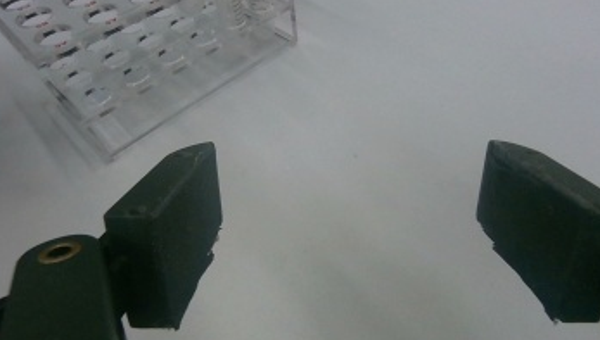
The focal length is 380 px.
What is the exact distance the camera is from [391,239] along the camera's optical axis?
0.177m

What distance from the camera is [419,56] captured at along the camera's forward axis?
0.846ft

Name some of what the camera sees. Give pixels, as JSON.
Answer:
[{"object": "clear rack", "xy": [142, 44]}]

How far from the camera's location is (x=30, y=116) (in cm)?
25.6

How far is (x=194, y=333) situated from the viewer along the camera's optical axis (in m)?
0.161

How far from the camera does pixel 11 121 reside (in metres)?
0.255

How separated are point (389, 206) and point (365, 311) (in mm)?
54

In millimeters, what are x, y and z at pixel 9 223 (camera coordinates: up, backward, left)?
(-28, -206, 152)

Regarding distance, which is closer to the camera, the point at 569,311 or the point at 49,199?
the point at 569,311

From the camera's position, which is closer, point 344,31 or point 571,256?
point 571,256

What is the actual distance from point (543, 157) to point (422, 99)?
154 millimetres

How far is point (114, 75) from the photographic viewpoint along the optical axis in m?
0.218

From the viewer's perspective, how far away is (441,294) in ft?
0.522

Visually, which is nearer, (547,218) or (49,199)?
(547,218)

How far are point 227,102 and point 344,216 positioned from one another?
11.3 cm

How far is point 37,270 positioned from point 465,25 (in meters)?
0.297

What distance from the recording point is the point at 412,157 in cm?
20.5

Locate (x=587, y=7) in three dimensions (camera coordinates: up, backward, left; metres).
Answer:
(0.125, -0.272, -0.220)
